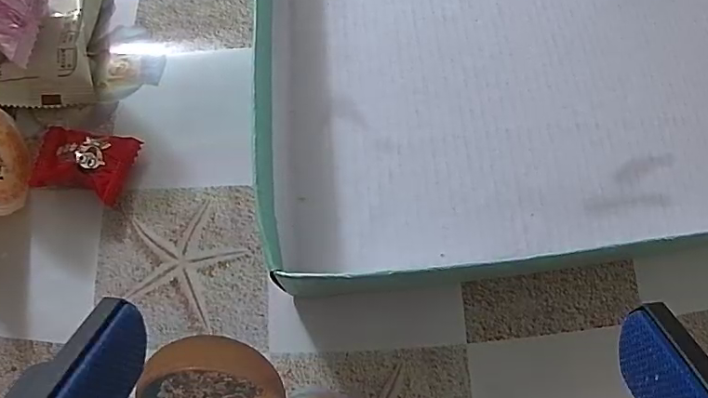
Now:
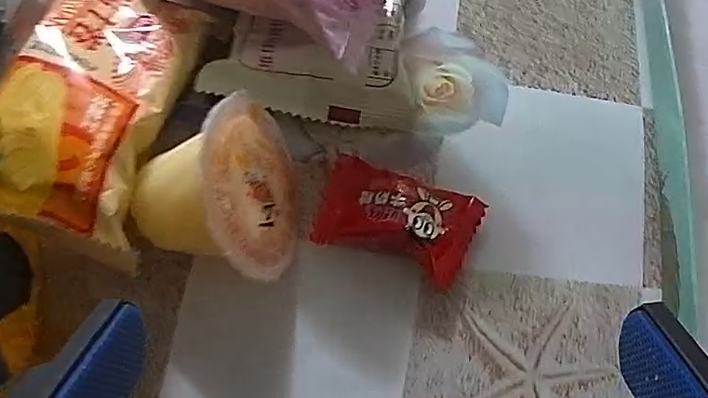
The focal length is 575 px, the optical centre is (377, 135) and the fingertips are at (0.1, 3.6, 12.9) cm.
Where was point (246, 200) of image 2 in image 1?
out of view
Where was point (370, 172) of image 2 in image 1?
[65, 134]
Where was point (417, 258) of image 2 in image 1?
[92, 187]
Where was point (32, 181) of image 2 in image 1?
out of view
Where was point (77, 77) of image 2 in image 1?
out of view
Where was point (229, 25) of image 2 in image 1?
out of view
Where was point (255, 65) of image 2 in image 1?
out of view
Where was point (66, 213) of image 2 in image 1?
out of view
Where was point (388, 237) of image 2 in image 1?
[72, 174]
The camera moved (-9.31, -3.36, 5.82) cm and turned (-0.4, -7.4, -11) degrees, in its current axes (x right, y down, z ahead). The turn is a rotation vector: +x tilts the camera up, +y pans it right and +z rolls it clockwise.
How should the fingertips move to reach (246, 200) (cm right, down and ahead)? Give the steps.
Same point in image 1: out of view, so can't triangulate
Depth by eye ~ 13.8 cm
Right of the camera = (x - centre x) * depth / focal length = (246 - 377) * 13.8 / 575 = -3.1 cm
Down from the camera = (y - centre y) * depth / focal length = (200 - 135) * 13.8 / 575 = 1.6 cm
From the fingertips = (right, down, depth) - fingertips = (-3.1, 1.6, 13.8) - (0.1, 3.6, 12.9) = (-3.2, -2.0, 0.9) cm
Is that point where the fingertips would close? maybe
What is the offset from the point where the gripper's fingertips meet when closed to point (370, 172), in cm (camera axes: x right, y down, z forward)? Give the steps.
Same point in image 1: (65, 134)
Lens distortion: too large to triangulate
Depth by eye ~ 16.1 cm
Right of the camera = (x - centre x) * depth / focal length = (370 - 377) * 16.1 / 575 = -0.2 cm
Down from the camera = (y - centre y) * depth / focal length = (172 - 135) * 16.1 / 575 = 1.0 cm
From the fingertips = (right, down, depth) - fingertips = (-0.2, 1.0, 16.1) - (0.1, 3.6, 12.9) = (-0.3, -2.6, 3.2) cm
Is that point where the fingertips would close? no
